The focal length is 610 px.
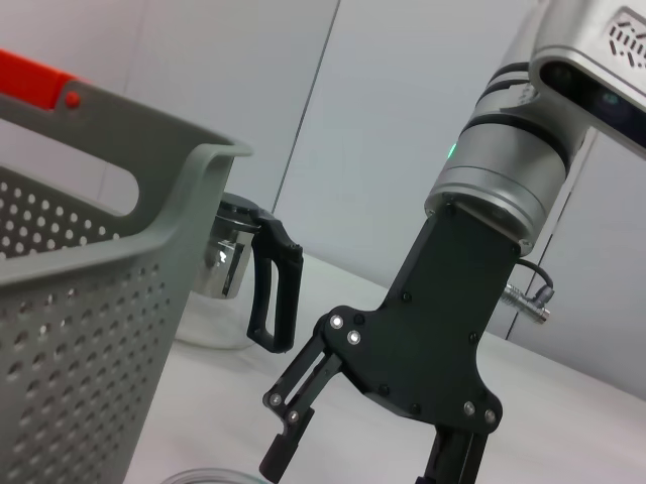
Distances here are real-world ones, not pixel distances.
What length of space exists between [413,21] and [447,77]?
0.086m

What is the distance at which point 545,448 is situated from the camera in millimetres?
546

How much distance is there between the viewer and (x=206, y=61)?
2.147 feet

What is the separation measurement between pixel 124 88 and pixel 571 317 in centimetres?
62.5

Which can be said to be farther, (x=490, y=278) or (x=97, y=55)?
(x=97, y=55)

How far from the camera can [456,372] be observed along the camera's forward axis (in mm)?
285

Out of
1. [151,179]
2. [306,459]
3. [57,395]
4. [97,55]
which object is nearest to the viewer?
[57,395]

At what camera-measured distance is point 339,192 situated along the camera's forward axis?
0.891 metres

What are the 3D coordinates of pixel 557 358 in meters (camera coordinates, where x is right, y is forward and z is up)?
(0.326, 0.840, -0.152)

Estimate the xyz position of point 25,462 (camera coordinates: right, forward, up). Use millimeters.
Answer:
(-99, 211, -74)

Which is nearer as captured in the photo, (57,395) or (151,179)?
(57,395)

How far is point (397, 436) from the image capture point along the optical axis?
0.478 meters

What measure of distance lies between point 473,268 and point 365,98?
60.2 cm

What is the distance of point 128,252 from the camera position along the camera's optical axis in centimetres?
20.8

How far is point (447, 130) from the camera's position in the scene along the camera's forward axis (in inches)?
32.72

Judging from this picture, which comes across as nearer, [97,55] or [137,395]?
[137,395]

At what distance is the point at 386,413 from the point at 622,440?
280 millimetres

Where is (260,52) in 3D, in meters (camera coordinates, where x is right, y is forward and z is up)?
(-0.067, 0.744, 0.234)

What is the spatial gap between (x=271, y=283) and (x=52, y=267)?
0.338 meters

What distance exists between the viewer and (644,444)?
2.069ft

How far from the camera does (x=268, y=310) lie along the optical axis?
1.749ft

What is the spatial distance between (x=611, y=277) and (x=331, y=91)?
1.472 ft

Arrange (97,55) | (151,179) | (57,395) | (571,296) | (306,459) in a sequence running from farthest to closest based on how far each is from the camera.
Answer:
(571,296) > (97,55) > (306,459) > (151,179) > (57,395)
